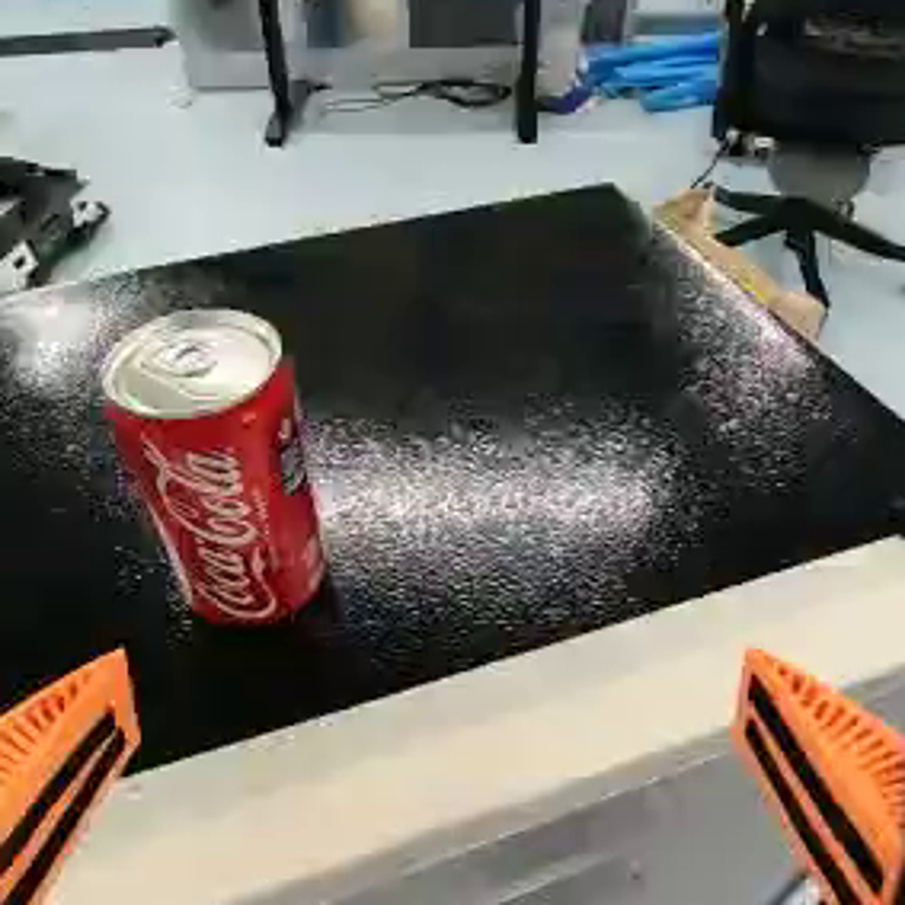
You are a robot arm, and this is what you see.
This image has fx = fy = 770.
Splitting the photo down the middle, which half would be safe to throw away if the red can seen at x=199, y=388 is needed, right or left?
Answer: right
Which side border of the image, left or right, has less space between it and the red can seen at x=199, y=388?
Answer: left
